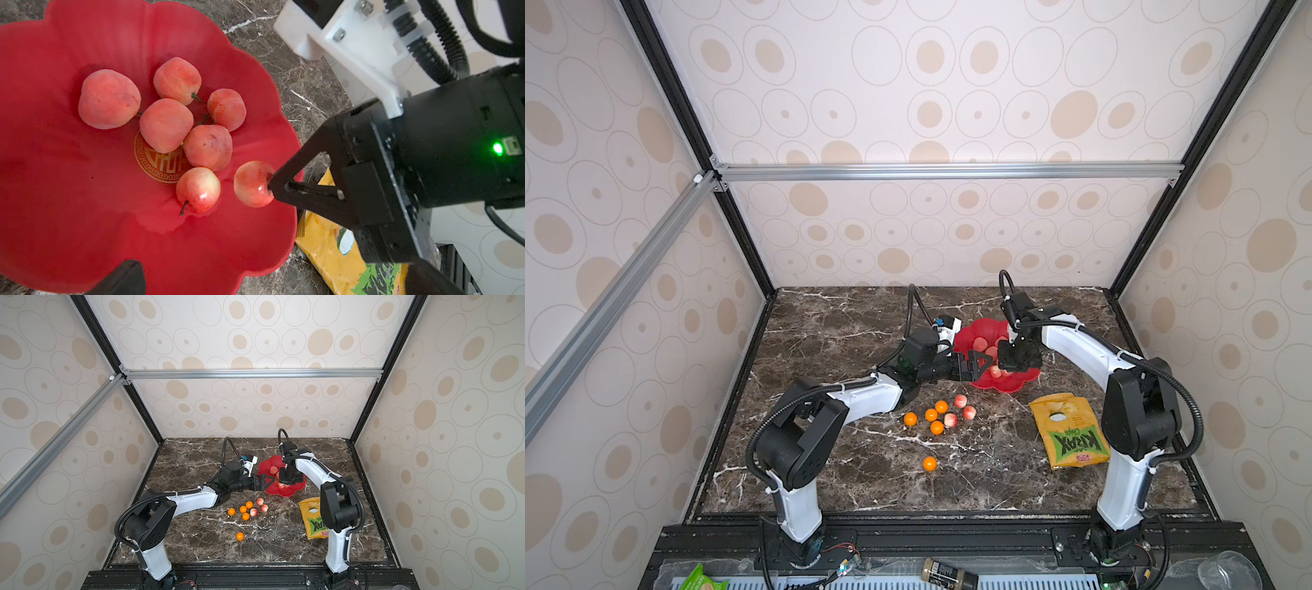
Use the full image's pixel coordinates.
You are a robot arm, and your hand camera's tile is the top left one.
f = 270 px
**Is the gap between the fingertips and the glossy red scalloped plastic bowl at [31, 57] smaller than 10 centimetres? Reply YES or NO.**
NO.

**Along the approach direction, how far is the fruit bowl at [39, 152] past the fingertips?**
77 millimetres.

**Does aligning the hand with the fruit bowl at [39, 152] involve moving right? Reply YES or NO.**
NO.

